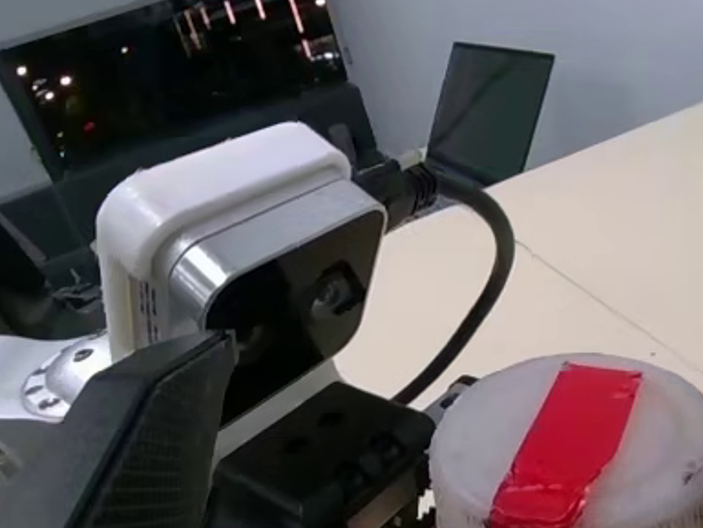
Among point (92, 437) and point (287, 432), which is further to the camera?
point (287, 432)

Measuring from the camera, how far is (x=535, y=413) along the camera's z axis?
87 millimetres

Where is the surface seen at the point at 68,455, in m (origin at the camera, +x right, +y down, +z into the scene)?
(-0.026, 0.018, 0.068)

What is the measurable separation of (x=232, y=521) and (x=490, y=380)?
0.206 ft

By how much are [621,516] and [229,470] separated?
8.2 centimetres

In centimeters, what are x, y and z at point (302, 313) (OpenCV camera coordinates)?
(-0.9, 0.9, 13.8)

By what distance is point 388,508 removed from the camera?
134mm

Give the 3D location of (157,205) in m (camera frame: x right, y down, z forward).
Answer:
(-0.031, -0.009, 0.119)

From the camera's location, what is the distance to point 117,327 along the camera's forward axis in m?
0.135

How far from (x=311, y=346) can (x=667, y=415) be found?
0.263 ft

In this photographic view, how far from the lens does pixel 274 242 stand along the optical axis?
12.2 cm

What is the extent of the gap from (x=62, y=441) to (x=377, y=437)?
0.077m

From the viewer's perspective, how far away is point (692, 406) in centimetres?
8.5

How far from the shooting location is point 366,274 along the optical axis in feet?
0.479

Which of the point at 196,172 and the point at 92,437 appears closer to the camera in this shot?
the point at 92,437

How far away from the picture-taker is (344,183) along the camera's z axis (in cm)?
13.6

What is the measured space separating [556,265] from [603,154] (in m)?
0.227

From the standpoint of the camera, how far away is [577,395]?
3.48 inches

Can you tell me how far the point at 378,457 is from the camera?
0.134m

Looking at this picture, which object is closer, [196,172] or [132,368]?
[132,368]
